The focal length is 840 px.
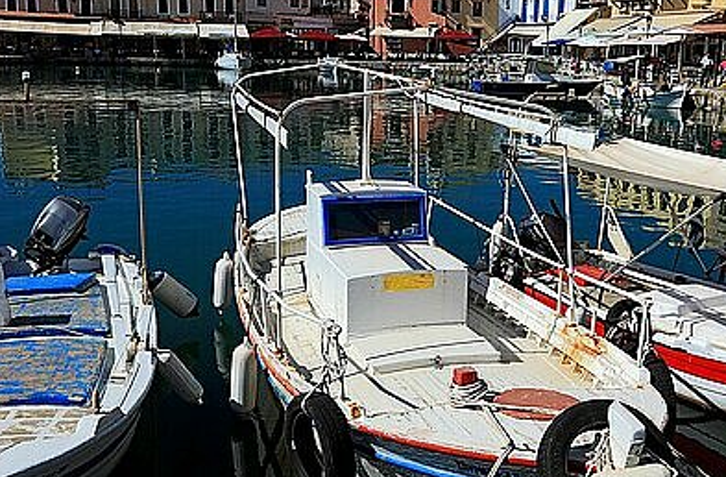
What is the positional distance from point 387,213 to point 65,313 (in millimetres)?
4339

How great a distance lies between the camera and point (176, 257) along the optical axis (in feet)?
61.7

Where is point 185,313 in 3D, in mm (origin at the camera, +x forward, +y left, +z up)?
(13893, 2858, -1206)

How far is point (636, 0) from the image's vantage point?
7264cm

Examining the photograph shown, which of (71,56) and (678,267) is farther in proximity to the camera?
(71,56)

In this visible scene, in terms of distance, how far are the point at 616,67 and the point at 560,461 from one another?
6421 centimetres

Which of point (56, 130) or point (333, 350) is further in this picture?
point (56, 130)

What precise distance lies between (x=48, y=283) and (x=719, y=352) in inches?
360

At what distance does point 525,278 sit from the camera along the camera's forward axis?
13710 millimetres

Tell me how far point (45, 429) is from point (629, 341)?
7.25 m

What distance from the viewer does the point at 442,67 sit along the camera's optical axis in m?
68.2

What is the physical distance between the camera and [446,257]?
10.3 m

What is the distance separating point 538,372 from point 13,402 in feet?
18.0

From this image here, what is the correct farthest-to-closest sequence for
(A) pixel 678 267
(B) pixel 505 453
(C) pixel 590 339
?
1. (A) pixel 678 267
2. (C) pixel 590 339
3. (B) pixel 505 453

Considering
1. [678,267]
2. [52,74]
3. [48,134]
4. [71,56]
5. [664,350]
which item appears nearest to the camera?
[664,350]

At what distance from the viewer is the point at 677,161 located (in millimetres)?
12706

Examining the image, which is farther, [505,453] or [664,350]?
[664,350]

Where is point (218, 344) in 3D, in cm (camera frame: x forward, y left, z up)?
(1393, 233, -172)

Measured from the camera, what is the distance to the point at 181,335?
14.1 m

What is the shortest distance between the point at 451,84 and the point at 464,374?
55.1 metres

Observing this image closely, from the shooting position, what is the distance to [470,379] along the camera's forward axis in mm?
8447

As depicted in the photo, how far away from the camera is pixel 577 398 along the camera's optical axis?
8.41 metres

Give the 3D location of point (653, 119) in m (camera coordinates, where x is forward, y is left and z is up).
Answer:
(50.25, -17.77, 7.29)
